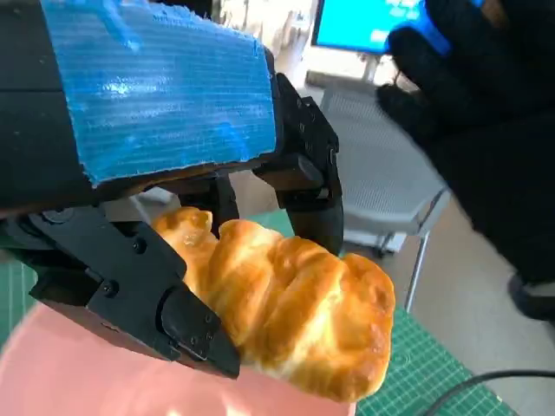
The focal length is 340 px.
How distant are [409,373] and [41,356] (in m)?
0.298

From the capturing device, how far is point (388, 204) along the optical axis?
1.060 metres

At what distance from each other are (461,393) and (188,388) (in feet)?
0.803

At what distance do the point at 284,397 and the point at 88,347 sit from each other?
0.465ft

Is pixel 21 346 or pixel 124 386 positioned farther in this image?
pixel 124 386

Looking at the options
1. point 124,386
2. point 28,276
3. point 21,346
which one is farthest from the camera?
point 28,276

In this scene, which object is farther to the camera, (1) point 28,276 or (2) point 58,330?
(1) point 28,276

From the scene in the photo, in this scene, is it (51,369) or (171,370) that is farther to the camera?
(171,370)

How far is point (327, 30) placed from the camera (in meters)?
1.059

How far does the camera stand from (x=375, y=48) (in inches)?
42.79

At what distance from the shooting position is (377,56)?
1.105 m

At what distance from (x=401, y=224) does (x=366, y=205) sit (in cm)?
14.3

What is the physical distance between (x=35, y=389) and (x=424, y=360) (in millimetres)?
322

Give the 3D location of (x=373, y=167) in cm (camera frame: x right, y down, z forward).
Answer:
(28.1, -12.3, 98.6)

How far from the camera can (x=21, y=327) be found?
0.177m

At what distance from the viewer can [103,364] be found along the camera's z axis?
0.230 meters

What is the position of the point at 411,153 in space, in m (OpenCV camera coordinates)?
(0.376, -0.157, 0.943)

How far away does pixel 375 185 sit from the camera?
1.023 meters

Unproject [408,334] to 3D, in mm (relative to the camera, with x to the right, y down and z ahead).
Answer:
(142, 132, 361)

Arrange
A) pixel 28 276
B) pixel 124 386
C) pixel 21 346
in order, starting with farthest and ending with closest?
pixel 28 276
pixel 124 386
pixel 21 346

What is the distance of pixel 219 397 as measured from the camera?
0.873ft

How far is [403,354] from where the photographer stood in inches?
13.27

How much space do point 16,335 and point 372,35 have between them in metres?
1.169
